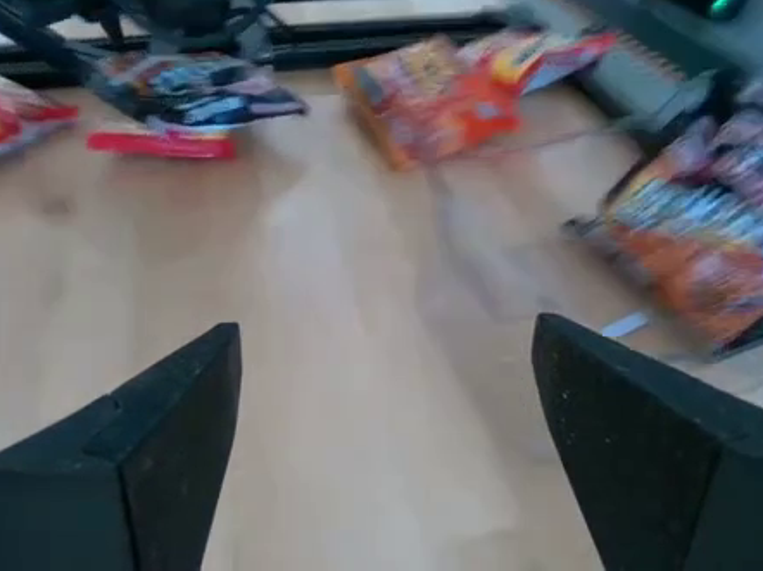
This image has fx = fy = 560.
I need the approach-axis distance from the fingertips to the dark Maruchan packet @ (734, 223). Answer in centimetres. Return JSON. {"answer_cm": 21.0}
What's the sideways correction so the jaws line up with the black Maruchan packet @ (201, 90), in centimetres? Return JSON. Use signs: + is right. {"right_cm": -10.4}
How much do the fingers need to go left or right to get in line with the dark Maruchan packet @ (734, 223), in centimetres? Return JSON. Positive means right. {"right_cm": 22.2}
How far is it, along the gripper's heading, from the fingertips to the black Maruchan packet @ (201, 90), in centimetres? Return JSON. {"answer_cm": 34.4}
